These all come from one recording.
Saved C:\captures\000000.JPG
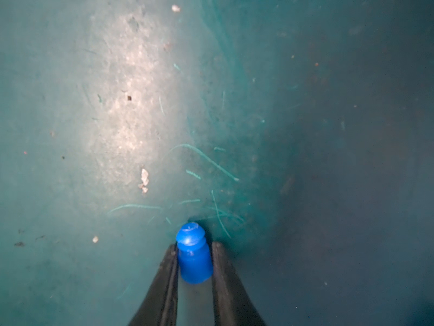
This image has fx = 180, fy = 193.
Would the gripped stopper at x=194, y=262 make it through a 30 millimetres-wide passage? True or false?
True.

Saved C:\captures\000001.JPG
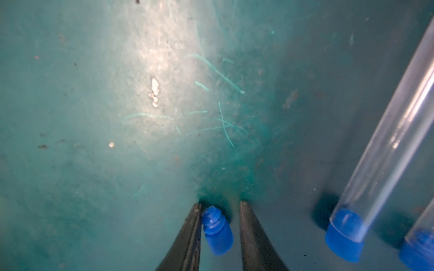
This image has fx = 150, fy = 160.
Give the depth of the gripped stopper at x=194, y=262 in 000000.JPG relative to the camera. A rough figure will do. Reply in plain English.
The gripped stopper at x=194, y=262 in 000000.JPG appears at a camera distance of 85 millimetres.

